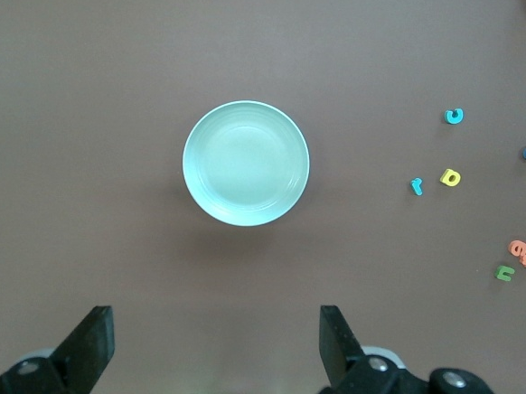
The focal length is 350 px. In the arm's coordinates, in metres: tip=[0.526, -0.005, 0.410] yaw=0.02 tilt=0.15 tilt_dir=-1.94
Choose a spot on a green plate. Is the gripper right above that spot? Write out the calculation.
Green plate: pixel (246, 164)
Spot straight below the gripper: (247, 161)
Offset right in the image ≈ -0.002 m
Offset up in the image ≈ -0.005 m
Image right, in the arm's axes = (cos(yaw), sin(yaw)) = (cos(0.02), sin(0.02)) = (1.000, 0.020)
Image up, in the arm's axes = (-sin(yaw), cos(yaw)) = (-0.020, 1.000)
Move = offset right × image right + offset up × image up = -0.002 × (1.000, 0.020) + (-0.005) × (-0.020, 1.000) = (-0.002, -0.005) m
Target = tip + move = (0.526, -0.005) + (-0.002, -0.005) = (0.524, -0.010) m
Length of the move = √((-0.002)² + (-0.005)²) = 0.005 m
Lined up (within 0.02 m)? 0.005 < 0.02, so yes
